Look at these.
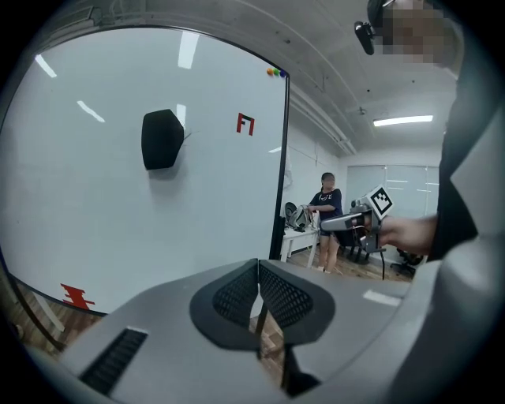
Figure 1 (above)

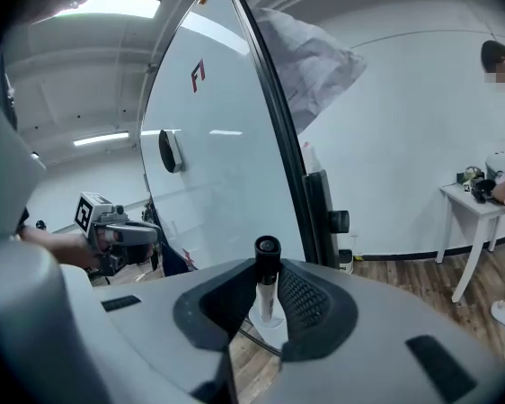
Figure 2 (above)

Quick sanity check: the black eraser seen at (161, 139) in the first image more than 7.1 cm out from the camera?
yep
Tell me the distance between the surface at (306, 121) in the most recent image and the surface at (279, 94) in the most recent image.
5 cm
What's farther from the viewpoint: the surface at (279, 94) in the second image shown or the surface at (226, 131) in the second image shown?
the surface at (226, 131) in the second image shown
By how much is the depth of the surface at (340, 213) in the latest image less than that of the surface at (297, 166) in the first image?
212 cm
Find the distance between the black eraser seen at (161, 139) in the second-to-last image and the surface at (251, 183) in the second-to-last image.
23 cm
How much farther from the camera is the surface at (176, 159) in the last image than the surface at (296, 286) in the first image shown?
26 cm
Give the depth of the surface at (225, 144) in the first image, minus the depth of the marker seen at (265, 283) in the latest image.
16 cm
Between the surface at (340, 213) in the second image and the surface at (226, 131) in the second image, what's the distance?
19 cm
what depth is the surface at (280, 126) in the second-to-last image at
35 cm
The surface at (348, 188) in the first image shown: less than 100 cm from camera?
nope
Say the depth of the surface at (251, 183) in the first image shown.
31 cm
